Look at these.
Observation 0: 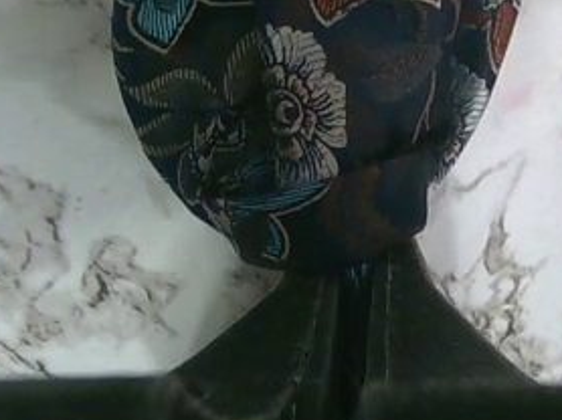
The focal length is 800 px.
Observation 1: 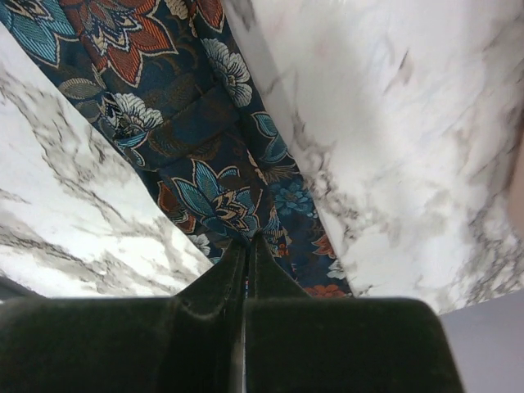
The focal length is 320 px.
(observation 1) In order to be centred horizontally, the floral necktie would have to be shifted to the right.
